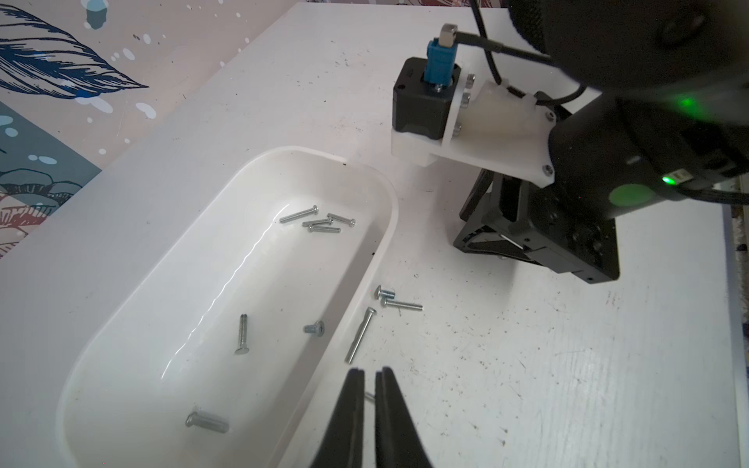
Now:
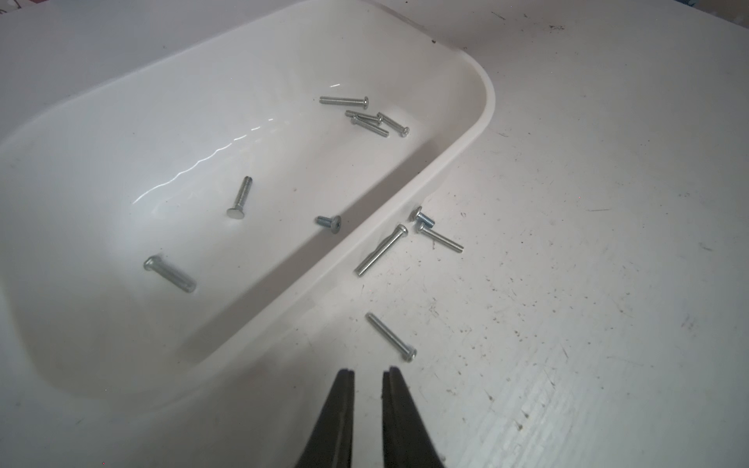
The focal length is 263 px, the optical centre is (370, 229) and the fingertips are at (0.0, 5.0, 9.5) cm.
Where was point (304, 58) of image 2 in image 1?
[257, 200]
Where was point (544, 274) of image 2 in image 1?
[491, 302]
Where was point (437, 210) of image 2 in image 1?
[395, 280]
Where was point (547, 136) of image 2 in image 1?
[463, 177]
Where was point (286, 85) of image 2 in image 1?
[251, 225]
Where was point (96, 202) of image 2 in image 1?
[138, 388]
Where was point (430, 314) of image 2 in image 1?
[412, 374]
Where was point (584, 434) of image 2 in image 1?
[553, 429]
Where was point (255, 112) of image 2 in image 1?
[234, 253]
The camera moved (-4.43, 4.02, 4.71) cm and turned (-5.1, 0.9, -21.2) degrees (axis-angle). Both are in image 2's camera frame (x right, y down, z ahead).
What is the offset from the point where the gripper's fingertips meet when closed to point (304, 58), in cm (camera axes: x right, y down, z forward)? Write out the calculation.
In image 1: (257, 200)
Lens distortion: small, but non-square pixels can throw off triangulation
Depth ~ 21.6 cm
Right of the camera ~ -5.4 cm
Down from the camera ~ -13.1 cm
Offset = (right, down, depth) - fingertips = (-5.4, -13.1, 21.6) - (0.0, 5.0, 9.5) = (-5.4, -18.1, 12.1) cm
Between the fingers? no
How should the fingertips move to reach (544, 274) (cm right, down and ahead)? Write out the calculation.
In image 1: (491, 302)
Lens distortion: small
With the camera's turn undone = (491, 302) rotated by (5.1, -0.9, 21.2) degrees = (454, 314)
Parallax in x = 454 - 544 = -90 px
Pixels from centre = 454 - 370 = 84 px
Depth = (focal length * move right - pixels from centre * move ahead) / parallax = (263 * (-4.43) - 84 * 4.71) / (-90) = (-1165.09 - 395.64) / (-90) = -1560.73 / (-90) = 17.3 cm
Right of the camera ~ 11.5 cm
Down from the camera ~ 2.8 cm
Offset = (right, down, depth) - fingertips = (11.5, 2.8, 17.3) - (0.0, 5.0, 9.5) = (11.5, -2.2, 7.8) cm
Between the fingers? no
